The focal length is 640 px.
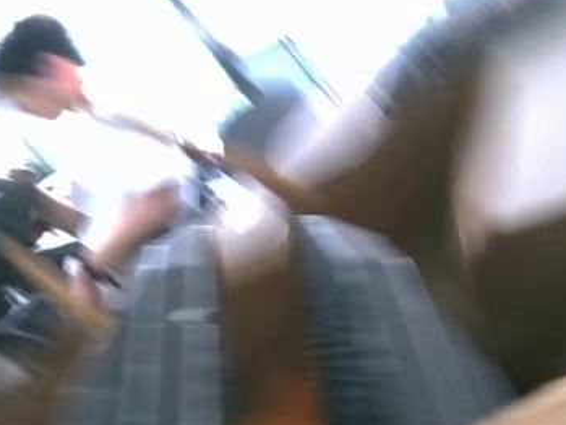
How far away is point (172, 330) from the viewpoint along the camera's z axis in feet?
0.230

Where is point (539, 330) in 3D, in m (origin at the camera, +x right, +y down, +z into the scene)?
(0.070, 0.032, 0.192)

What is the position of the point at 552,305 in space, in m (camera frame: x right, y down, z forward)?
(0.073, 0.025, 0.190)

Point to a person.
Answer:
[46, 67]

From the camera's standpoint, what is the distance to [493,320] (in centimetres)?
19.2

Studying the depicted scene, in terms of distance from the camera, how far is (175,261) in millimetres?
84

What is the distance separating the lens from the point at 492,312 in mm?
192

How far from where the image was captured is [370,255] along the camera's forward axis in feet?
0.272

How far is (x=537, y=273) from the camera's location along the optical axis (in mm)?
191

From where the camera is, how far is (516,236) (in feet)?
0.643

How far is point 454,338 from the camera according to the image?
0.247 ft
